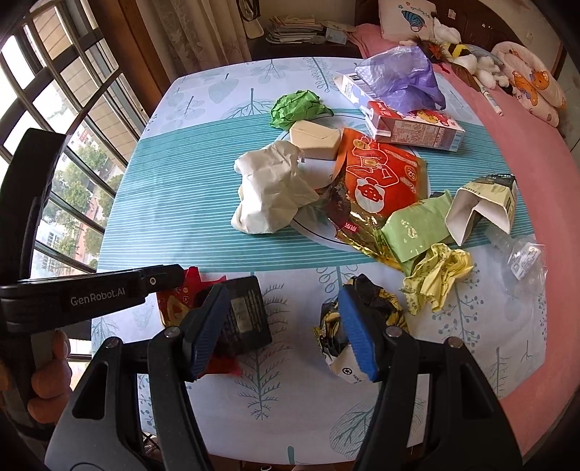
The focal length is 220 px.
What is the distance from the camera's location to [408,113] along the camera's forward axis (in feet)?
0.732

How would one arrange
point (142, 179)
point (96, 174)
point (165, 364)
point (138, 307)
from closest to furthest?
1. point (165, 364)
2. point (138, 307)
3. point (142, 179)
4. point (96, 174)

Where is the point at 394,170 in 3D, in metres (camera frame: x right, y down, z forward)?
(0.125, -0.063, 0.224)

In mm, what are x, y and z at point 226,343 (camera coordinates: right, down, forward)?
(-45, 92, 153)

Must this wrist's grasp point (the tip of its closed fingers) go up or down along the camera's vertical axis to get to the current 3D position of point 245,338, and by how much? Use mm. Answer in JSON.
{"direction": "down", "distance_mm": 52}

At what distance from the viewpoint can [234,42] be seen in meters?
0.705

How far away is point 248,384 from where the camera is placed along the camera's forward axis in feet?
0.542

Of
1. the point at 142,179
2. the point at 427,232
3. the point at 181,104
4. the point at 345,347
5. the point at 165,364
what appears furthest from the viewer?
the point at 181,104

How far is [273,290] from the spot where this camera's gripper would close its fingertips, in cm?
7.6

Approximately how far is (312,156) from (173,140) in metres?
0.223

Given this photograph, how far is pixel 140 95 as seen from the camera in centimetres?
57.3

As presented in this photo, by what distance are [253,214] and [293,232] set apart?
49mm

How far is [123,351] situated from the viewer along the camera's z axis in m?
0.061

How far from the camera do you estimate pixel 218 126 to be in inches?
11.99

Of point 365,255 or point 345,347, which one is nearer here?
point 345,347

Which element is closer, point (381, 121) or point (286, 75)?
point (381, 121)

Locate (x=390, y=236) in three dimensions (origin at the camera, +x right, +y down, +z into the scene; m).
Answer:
(0.094, 0.009, 0.182)

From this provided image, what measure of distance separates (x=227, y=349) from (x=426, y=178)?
288 mm

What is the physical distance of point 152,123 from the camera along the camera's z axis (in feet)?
1.108

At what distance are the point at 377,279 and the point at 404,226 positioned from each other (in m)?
0.056

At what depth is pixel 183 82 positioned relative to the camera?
1.298 feet

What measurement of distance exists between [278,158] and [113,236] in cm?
25.3

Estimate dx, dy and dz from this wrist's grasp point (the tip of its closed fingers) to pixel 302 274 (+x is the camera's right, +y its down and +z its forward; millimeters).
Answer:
(16, 8, 76)

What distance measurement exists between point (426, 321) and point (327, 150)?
0.701 ft

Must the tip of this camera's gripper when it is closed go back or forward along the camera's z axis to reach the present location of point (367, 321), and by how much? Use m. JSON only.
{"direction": "back", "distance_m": 0.043}

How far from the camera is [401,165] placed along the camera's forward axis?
23.0cm

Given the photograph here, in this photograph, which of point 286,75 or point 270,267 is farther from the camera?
point 286,75
